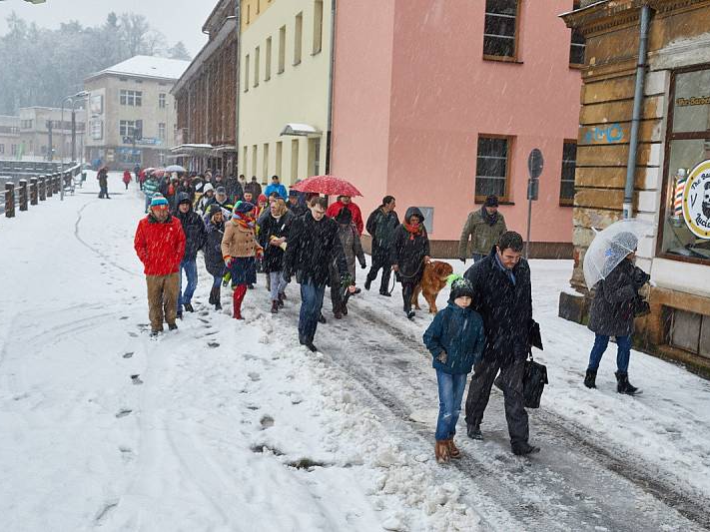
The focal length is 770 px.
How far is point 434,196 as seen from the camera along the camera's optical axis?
1818 cm

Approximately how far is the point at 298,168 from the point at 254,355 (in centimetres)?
1696

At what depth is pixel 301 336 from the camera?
918 centimetres

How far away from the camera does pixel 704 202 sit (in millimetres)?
9402

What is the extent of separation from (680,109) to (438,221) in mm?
8823

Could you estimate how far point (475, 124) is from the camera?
1833cm

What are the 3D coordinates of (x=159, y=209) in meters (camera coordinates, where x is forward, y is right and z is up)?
(9.43, -2.39, 0.69)

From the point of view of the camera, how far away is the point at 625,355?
307 inches

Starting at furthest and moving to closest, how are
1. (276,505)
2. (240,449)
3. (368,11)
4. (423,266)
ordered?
(368,11)
(423,266)
(240,449)
(276,505)

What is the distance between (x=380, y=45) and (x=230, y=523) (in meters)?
15.2

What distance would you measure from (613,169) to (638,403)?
14.5ft

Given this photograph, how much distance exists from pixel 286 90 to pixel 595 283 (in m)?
20.9

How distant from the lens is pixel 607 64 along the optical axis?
433 inches

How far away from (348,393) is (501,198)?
12583 millimetres

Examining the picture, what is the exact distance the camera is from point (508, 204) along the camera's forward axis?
61.5 ft

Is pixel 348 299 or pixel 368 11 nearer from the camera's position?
pixel 348 299

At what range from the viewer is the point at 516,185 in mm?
18841

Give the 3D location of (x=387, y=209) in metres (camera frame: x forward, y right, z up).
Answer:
(12.77, 0.55, 0.95)

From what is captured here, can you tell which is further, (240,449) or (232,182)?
(232,182)

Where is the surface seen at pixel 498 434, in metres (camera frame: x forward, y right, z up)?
(6.53, 1.23, -1.44)

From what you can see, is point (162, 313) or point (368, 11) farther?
point (368, 11)

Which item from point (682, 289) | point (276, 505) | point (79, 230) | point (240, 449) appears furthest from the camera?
point (79, 230)

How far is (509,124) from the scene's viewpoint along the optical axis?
18.7 metres
